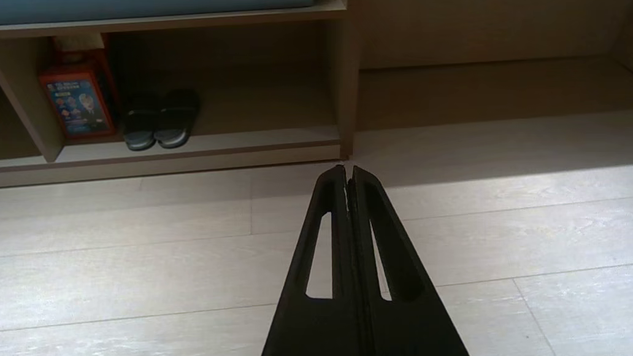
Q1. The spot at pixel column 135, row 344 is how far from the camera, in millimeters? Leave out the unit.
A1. 761

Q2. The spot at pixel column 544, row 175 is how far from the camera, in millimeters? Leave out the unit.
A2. 1124

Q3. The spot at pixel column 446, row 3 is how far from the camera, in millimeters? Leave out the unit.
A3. 1438

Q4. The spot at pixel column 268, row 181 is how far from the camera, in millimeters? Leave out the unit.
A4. 1109

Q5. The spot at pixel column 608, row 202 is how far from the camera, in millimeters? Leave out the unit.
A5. 1043

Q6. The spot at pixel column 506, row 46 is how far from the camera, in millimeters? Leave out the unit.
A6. 1570

